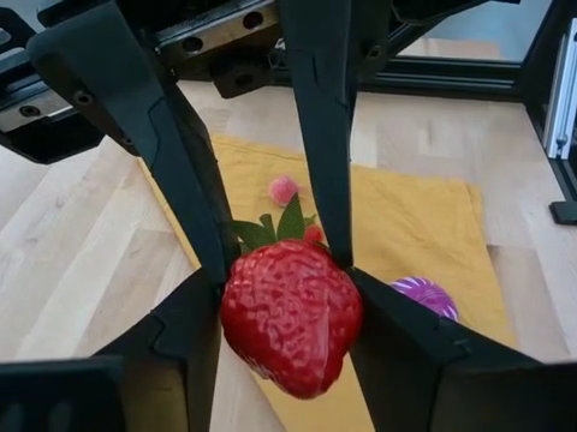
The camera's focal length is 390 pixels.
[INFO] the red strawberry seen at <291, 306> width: 3.1 centimetres
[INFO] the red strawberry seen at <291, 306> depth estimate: 8.0 centimetres
